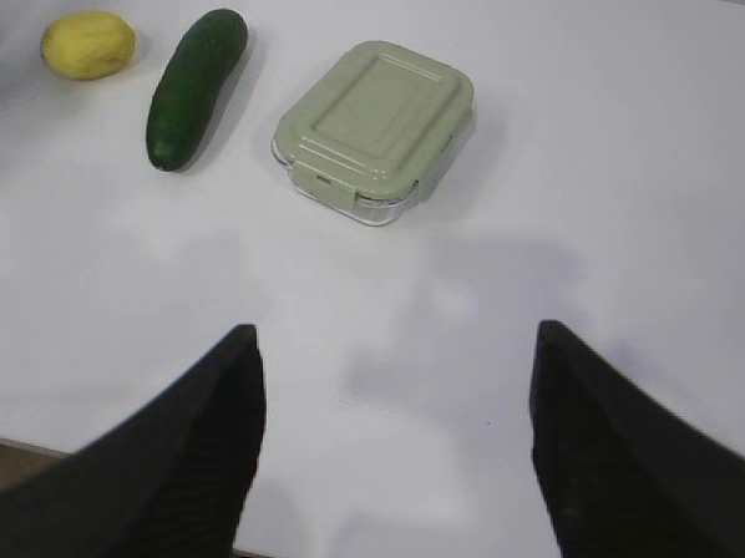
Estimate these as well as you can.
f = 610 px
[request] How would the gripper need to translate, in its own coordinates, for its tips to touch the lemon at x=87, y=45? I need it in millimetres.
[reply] 217 mm to the left, then 14 mm up, then 373 mm forward
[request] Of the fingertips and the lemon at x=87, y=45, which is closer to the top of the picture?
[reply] the lemon at x=87, y=45
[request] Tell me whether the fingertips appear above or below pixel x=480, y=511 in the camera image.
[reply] above
